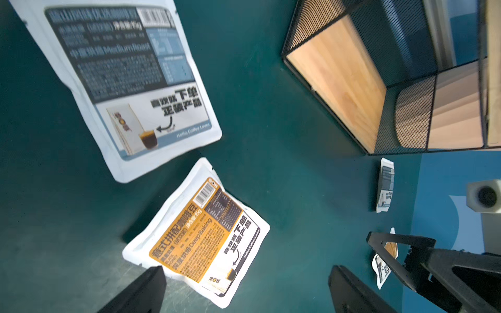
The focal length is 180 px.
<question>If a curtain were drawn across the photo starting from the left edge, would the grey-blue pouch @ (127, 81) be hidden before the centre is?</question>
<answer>Yes</answer>
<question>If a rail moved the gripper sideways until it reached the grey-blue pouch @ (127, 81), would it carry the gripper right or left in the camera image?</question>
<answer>Left</answer>
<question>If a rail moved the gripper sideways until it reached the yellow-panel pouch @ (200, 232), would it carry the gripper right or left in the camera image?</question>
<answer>Left</answer>
